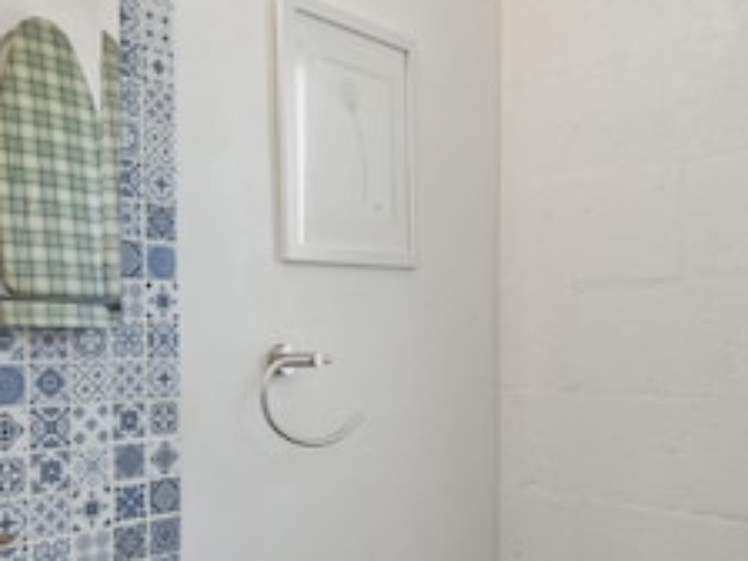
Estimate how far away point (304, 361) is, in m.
1.31
